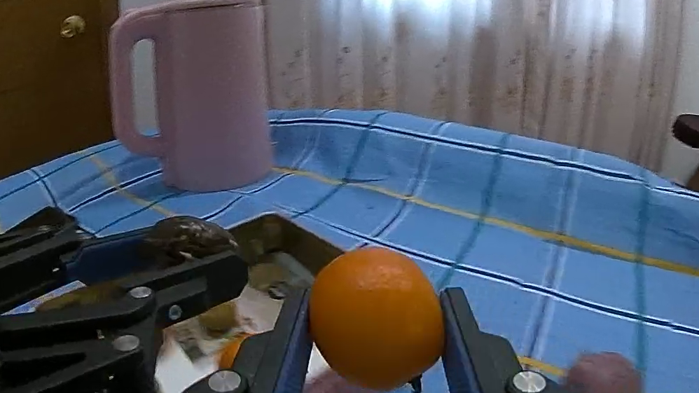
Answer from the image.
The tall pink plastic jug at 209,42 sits 41 cm from the camera.
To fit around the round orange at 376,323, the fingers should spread 3 cm.
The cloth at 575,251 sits 35 cm from the camera.
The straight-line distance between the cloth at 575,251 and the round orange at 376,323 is 30 cm.
